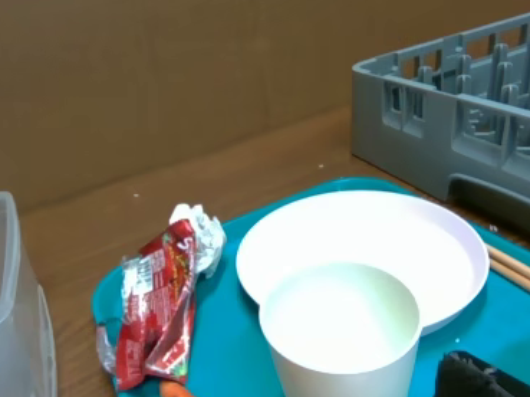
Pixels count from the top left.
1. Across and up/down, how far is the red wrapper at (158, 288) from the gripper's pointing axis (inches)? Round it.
Go 2 in to the left and 6 in down.
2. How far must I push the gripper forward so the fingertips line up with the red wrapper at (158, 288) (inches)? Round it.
9 in in the pointing direction.
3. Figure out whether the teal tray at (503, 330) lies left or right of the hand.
Right.
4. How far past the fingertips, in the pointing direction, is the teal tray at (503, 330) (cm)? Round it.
Roughly 17 cm.
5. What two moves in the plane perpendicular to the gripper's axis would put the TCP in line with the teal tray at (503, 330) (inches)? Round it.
The sideways and vertical offset from the gripper's axis to the teal tray at (503, 330) is 7 in to the right and 5 in down.
